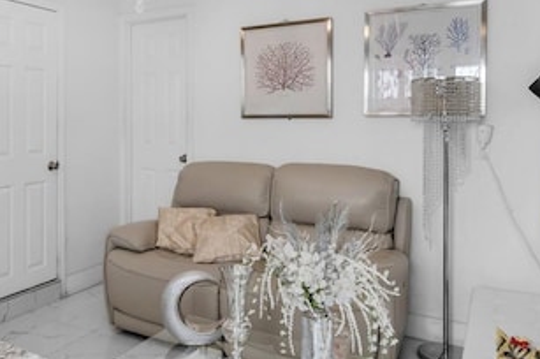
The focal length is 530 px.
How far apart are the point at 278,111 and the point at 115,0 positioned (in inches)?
67.0

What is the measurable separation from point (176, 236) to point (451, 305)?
65.0 inches

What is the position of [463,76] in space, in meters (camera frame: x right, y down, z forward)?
(1.07, -0.60, 3.22)

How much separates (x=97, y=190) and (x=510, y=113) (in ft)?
9.47

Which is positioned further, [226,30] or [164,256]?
[226,30]

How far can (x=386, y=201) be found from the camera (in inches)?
131

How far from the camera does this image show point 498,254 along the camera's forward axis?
3365 mm

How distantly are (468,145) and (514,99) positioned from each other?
345 mm

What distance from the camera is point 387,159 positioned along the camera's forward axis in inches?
139

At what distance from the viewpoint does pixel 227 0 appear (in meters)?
3.88

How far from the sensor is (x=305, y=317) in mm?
1978

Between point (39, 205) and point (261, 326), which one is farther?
point (39, 205)

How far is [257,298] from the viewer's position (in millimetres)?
2690

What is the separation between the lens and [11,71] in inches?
129

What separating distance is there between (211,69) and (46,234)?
174 cm

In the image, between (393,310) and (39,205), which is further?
(39,205)

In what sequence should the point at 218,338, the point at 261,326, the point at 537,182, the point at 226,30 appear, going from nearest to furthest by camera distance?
the point at 218,338
the point at 261,326
the point at 537,182
the point at 226,30

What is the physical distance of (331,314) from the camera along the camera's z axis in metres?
2.05

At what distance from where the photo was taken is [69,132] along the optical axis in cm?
379

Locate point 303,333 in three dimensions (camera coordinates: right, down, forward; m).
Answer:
(0.10, 0.54, 2.02)

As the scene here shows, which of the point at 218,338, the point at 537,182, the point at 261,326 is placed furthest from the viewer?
the point at 537,182

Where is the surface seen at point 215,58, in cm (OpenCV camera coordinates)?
(-42, -92, 396)

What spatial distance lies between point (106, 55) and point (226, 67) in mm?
1023
